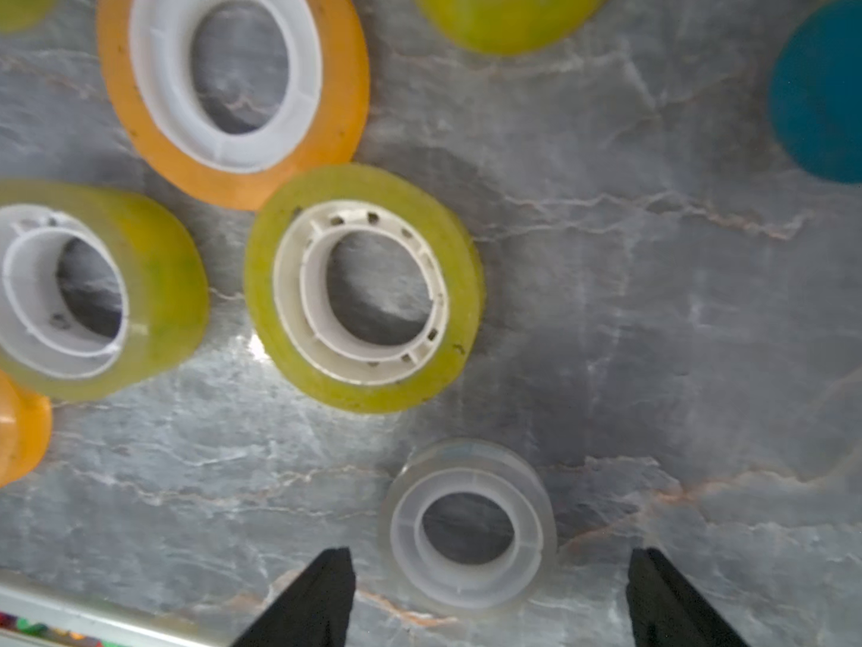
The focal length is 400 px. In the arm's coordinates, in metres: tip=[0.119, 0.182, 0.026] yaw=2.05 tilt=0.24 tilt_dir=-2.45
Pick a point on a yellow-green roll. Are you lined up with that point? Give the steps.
Yellow-green roll: at (16, 221)
Where the gripper would land: (490, 524)
Offset right in the picture ≈ -0.103 m
Offset up in the picture ≈ 0.075 m
Picture right, in the arm's axes = (cos(yaw), sin(yaw)) = (cos(2.05), sin(2.05)) = (-0.461, 0.887)
Picture up, in the arm's axes = (-sin(yaw), cos(yaw)) = (-0.887, -0.461)
Move = offset right · picture right + offset up · picture up = -0.103 · (-0.461, 0.887) + 0.075 · (-0.887, -0.461) = (-0.019, -0.126) m
Goal = tip + move = (0.119, 0.182) + (-0.019, -0.126) = (0.100, 0.056) m
Length of the move = √((-0.019)² + (-0.126)²) = 0.127 m
Lined up (within 0.02 m)? 0.127 ≥ 0.02, so no
